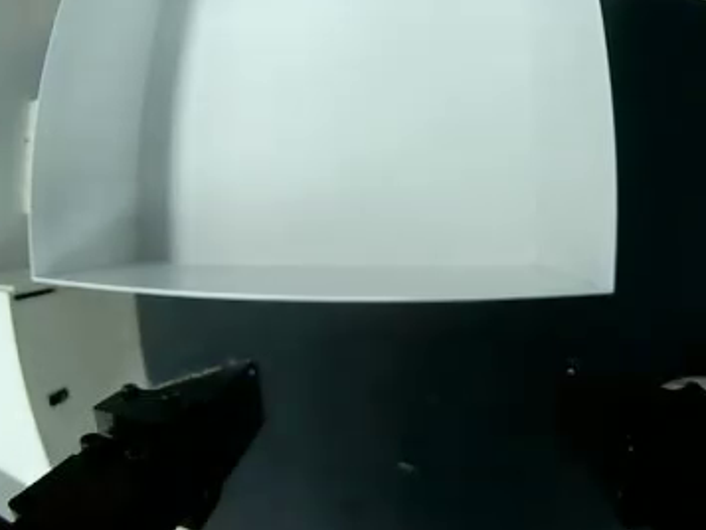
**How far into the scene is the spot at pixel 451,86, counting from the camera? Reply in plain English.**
I'd estimate 0.322 m.

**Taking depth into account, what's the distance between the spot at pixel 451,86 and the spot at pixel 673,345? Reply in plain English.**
Around 0.331 m, point to point.

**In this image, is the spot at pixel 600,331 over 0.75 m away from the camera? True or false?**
false

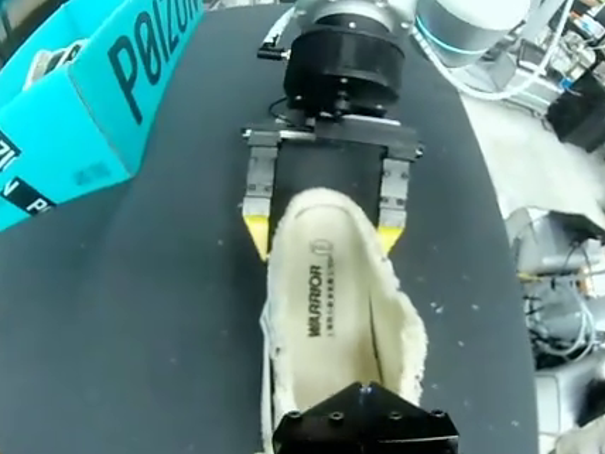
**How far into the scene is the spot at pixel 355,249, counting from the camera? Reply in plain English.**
I'd estimate 0.210 m.

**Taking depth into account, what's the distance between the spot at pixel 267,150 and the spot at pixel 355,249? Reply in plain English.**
Around 0.098 m, point to point.

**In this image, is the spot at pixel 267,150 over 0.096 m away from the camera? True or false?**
true

